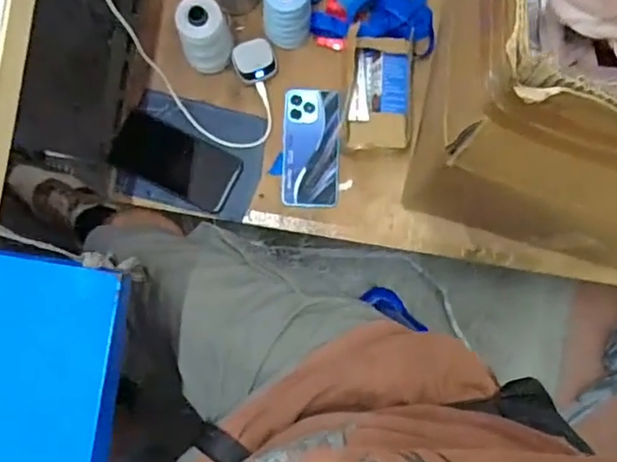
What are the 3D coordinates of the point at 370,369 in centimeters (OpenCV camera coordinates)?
(5.1, 11.4, 47.6)

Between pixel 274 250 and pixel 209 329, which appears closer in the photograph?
pixel 209 329

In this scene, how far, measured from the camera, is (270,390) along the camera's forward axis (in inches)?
19.79

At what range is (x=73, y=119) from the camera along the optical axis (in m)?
1.128

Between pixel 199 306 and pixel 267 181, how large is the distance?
314 millimetres

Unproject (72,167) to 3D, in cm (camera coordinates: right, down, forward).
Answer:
(-44.6, -12.0, 111.1)

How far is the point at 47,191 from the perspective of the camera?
102.1 cm

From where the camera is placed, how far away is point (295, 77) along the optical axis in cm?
83.3

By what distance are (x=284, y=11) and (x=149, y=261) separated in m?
0.381

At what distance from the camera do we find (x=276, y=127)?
83.5cm

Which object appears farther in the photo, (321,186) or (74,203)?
(74,203)

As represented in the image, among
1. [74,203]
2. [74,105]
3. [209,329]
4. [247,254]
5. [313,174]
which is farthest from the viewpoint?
[74,105]

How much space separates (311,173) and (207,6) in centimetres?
25.3

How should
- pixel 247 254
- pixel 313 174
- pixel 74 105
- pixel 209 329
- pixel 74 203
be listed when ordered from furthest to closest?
pixel 74 105
pixel 74 203
pixel 313 174
pixel 247 254
pixel 209 329

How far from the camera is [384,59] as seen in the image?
2.580 ft

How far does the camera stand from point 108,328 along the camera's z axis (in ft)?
1.296

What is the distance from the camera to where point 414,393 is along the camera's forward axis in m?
0.474

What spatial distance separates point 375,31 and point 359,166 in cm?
18.6

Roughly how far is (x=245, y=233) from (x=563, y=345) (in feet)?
2.478

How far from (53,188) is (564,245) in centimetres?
83.0

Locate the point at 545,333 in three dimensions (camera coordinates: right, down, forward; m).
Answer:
(0.541, 0.234, 1.323)

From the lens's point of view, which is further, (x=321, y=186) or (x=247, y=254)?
(x=321, y=186)

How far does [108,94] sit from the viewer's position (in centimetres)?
119.1
